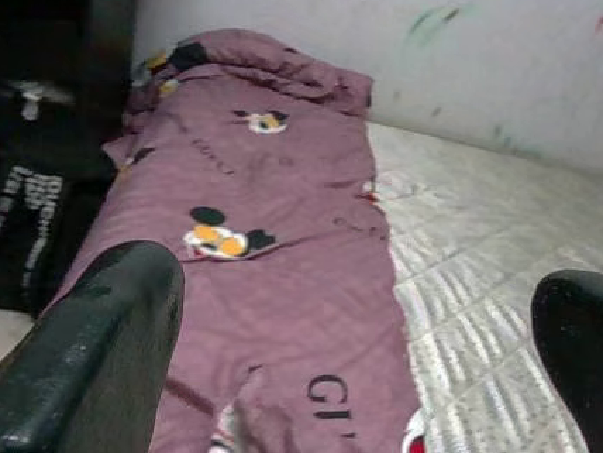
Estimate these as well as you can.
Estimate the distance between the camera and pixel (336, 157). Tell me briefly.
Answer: 1136 mm, roughly.
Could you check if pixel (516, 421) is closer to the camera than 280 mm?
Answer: No.
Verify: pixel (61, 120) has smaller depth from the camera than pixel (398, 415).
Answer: No.
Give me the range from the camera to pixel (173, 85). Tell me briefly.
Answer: Roughly 1298 mm from the viewpoint.
